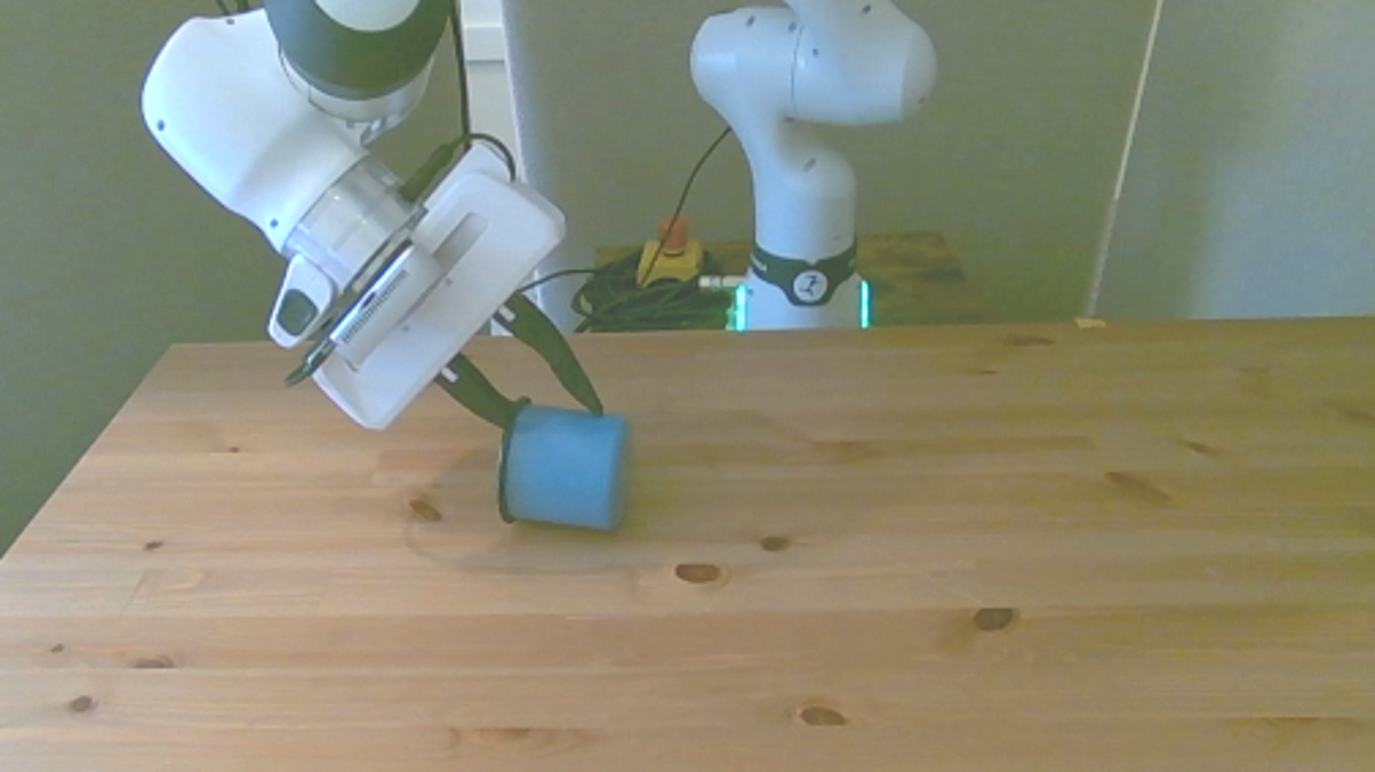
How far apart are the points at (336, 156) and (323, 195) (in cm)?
2.8
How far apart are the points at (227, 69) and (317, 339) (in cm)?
17.2
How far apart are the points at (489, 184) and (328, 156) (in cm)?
10.0
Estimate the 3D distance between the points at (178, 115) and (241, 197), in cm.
5.7
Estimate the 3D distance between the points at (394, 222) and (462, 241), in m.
0.04
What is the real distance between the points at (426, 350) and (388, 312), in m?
0.04
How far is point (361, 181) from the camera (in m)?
0.67
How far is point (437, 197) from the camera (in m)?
0.67
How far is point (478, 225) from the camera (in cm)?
67.9
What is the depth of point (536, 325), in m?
0.71
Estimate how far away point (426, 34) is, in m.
0.60
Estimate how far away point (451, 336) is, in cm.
70.7
